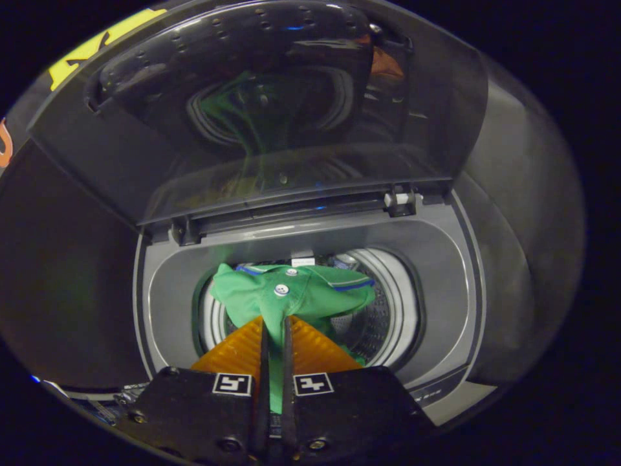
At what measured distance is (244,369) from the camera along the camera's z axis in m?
0.074

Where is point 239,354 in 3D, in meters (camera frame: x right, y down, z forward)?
(-0.034, 0.073, 0.086)

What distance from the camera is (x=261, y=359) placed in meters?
0.085

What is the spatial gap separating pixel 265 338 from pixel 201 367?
0.045 metres

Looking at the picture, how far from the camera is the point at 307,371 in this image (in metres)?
0.077

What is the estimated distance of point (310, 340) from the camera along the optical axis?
107mm

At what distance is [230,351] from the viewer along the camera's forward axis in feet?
0.286

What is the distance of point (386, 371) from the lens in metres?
0.065

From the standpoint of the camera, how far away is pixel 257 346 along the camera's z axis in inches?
3.80

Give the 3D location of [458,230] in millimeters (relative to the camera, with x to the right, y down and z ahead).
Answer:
(124, -3, 140)

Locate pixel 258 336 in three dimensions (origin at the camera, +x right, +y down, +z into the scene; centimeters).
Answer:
(-2.9, 7.1, 10.7)

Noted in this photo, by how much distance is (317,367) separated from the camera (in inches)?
3.19

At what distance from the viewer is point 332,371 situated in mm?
78
